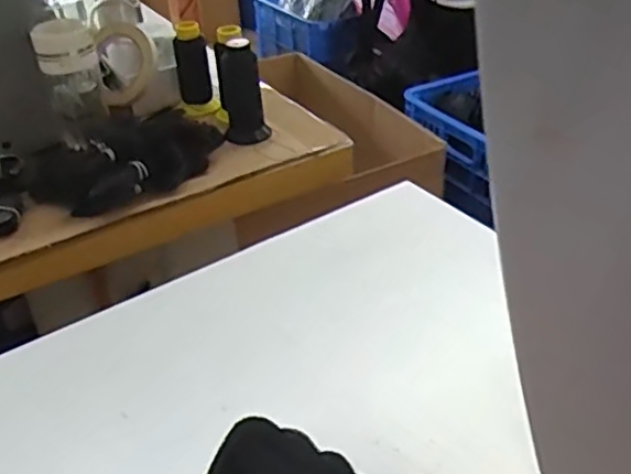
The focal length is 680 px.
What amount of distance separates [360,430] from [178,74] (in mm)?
562

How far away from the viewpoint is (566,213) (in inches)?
4.02

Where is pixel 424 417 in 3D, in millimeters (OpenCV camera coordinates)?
(89, 147, 562)

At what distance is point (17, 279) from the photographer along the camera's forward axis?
27.31 inches

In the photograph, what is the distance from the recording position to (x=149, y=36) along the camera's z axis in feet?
2.926

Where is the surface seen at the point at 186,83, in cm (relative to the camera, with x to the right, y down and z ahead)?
(-17.4, -20.7, 91.6)

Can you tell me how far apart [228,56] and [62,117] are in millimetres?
210

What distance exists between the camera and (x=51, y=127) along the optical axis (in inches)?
31.81

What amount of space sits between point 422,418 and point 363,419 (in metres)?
0.048

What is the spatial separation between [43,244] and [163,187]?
13.8 centimetres

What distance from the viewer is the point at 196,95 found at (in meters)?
0.925

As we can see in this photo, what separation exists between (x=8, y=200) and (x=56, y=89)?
0.135m

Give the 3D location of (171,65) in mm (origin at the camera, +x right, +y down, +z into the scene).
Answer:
(-192, -228, 905)

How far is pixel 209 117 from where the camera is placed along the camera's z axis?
2.955ft

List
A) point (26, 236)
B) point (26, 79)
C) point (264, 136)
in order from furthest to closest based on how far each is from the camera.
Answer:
point (264, 136) > point (26, 79) > point (26, 236)

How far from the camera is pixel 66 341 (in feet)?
1.959

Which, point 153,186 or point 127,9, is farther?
point 127,9

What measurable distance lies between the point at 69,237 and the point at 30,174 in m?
0.121

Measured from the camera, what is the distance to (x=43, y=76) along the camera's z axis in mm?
750

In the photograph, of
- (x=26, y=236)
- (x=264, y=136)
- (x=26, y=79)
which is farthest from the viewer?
(x=264, y=136)

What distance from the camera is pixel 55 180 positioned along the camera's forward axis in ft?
2.448

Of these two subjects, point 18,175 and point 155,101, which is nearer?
point 18,175
